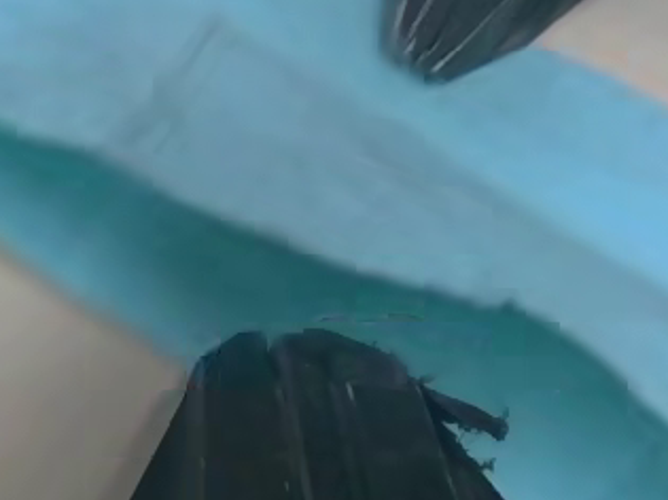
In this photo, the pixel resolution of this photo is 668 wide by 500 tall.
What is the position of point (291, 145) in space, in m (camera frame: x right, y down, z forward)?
(-0.006, -0.014, 0.110)

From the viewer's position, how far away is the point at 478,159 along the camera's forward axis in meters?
0.12

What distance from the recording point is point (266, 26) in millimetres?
116

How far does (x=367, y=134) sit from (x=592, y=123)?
0.03 m

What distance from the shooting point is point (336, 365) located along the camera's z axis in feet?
0.25

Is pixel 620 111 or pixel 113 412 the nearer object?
pixel 113 412

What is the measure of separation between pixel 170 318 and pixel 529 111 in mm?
62

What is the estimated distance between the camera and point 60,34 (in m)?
0.10

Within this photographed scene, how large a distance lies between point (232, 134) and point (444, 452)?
2.14 inches

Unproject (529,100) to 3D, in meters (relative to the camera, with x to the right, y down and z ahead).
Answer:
(0.028, -0.021, 0.126)

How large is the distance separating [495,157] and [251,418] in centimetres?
6.5

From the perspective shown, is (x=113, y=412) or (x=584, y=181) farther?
(x=584, y=181)

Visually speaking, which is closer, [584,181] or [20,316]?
[20,316]

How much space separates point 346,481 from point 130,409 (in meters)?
0.03

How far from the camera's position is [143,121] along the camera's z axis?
0.343 ft

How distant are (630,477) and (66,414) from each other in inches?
2.45

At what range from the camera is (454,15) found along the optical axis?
0.11 meters

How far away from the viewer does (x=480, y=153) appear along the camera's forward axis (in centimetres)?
11.9

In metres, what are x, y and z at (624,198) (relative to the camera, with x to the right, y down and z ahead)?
(0.041, -0.007, 0.126)

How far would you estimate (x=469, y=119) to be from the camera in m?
0.12

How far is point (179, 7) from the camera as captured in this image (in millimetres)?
114
